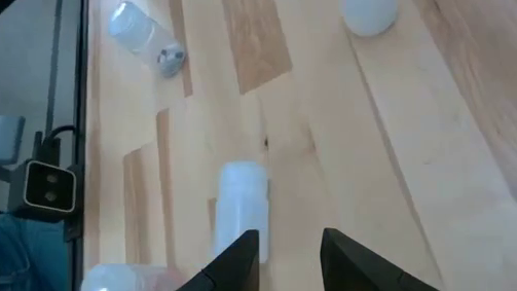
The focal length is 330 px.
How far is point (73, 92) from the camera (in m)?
0.39
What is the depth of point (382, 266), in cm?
7.7
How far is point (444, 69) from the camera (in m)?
0.19
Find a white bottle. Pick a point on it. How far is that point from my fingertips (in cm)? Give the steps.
Where the fingertips would meet: at (292, 244), depth ~ 10.9 cm
White bottle: at (239, 201), depth ~ 21.4 cm
Forward = object depth - fingertip depth = 21.4 - 10.9 = 10.5 cm
Right of the fingertips ~ -2.3 cm
Down from the fingertips ~ -1.0 cm
Straight-line distance = sqrt(forward**2 + right**2 + down**2) = sqrt(10.5**2 + (-2.3)**2 + (-1.0)**2) = 10.8 cm
